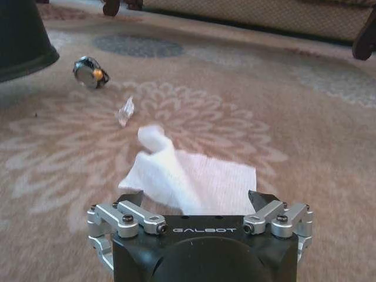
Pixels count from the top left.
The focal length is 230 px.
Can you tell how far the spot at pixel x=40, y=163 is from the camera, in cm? 30.3 cm
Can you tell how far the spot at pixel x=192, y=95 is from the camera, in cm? 55.5 cm
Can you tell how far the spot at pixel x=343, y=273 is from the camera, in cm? 22.5 cm
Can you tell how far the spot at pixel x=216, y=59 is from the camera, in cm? 87.6 cm
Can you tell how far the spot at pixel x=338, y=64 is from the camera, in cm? 108.6 cm
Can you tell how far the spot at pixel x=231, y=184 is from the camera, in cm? 30.7 cm
